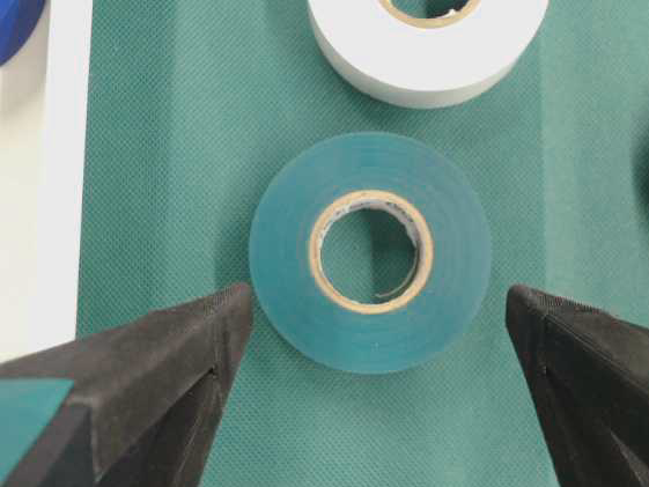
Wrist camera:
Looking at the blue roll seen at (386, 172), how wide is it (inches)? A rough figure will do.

3

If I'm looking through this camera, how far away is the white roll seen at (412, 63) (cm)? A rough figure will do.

22

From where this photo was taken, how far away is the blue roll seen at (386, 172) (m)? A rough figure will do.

0.22

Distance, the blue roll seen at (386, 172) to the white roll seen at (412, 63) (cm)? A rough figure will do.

3

